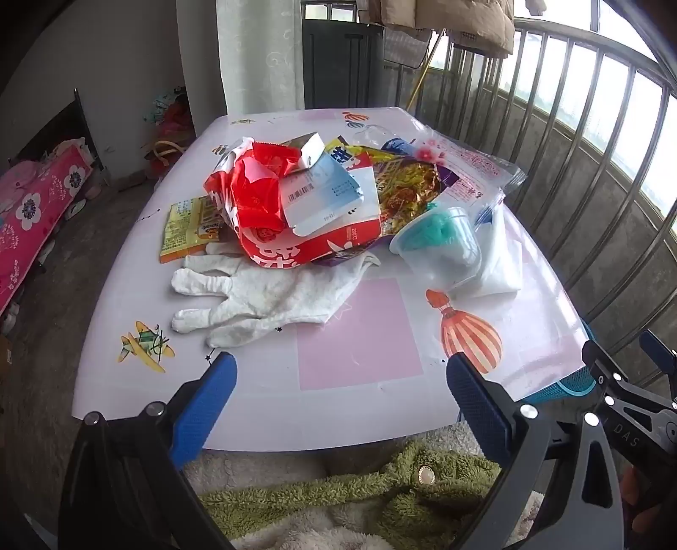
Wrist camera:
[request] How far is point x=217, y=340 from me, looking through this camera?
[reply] 19.1 centimetres
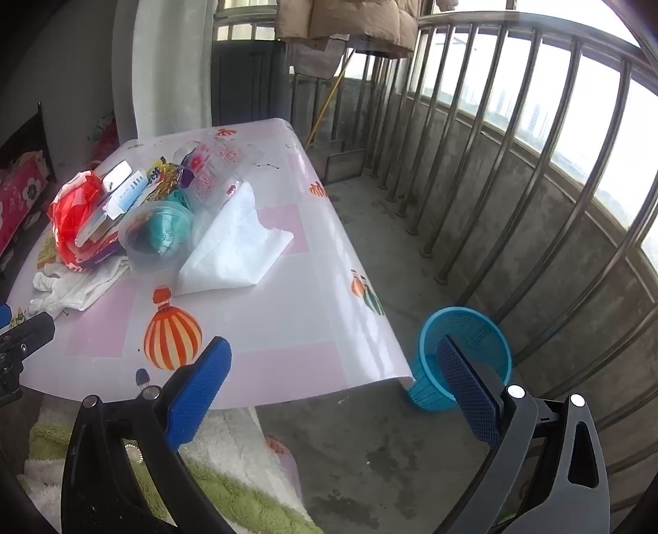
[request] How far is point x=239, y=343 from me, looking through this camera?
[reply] 17.8 centimetres
